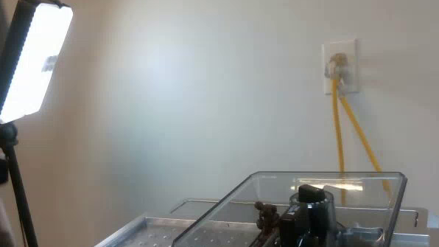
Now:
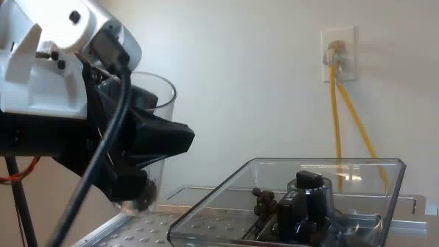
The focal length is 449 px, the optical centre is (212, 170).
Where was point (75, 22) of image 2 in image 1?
moved
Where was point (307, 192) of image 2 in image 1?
[309, 206]
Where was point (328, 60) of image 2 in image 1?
[330, 73]
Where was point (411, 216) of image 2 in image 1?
[413, 229]
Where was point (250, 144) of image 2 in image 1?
[253, 156]
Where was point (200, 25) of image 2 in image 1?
[203, 39]
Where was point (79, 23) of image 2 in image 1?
moved
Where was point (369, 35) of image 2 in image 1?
[370, 47]
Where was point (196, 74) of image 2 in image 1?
[199, 87]
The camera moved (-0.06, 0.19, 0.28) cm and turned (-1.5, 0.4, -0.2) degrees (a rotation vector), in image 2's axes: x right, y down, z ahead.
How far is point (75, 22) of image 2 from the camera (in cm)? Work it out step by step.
Same point in image 1: it moved, so can't triangulate
Depth by eye ≈ 25.0 cm
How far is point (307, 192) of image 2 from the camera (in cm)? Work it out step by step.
Same point in image 1: (309, 206)
Lens distortion: small
With the camera's turn undone = (309, 206) rotated by (1.5, -0.4, 0.2) degrees = (305, 194)
Parallax in x = 305 - 307 = -2 px, too small to triangulate
Depth by eye ≈ 34.2 cm
